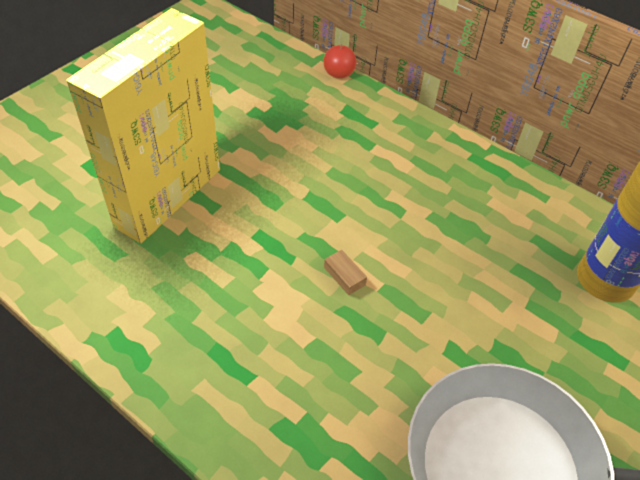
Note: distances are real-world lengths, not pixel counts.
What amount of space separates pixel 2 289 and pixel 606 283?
86.2 cm

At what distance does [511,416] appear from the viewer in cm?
84.5

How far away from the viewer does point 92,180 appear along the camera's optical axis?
1.074 m

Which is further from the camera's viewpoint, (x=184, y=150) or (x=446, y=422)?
(x=184, y=150)

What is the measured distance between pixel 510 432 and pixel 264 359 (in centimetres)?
33.1

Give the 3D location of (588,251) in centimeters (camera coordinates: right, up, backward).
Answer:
(39.3, -1.7, -96.2)

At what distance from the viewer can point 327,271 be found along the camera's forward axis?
0.980 m

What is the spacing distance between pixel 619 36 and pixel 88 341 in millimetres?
1018

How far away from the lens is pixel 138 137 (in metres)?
0.874

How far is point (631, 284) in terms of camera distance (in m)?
0.931

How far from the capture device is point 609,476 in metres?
0.762

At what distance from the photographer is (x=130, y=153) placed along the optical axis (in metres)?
0.875

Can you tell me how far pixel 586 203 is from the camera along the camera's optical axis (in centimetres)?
108.9

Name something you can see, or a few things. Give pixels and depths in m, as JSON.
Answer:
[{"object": "block", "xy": [345, 272], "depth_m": 0.955}]

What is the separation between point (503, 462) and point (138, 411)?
45.9 cm

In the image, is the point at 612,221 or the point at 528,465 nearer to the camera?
the point at 528,465

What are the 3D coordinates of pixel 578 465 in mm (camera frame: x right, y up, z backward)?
(316, -276, -804)

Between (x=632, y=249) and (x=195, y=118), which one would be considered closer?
(x=632, y=249)
